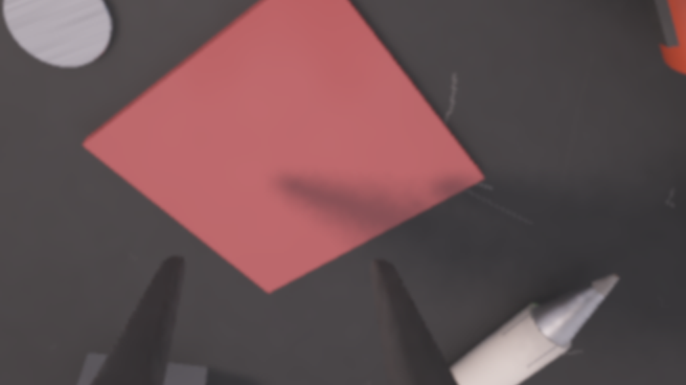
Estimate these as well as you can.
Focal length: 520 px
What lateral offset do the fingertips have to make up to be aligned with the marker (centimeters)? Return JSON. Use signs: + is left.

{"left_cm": -7.0}

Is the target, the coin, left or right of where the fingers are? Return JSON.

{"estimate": "left"}

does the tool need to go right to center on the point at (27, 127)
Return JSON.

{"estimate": false}

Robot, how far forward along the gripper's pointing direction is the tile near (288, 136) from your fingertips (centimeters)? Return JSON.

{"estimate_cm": 3.3}

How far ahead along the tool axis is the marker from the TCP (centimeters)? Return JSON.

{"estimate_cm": 2.4}

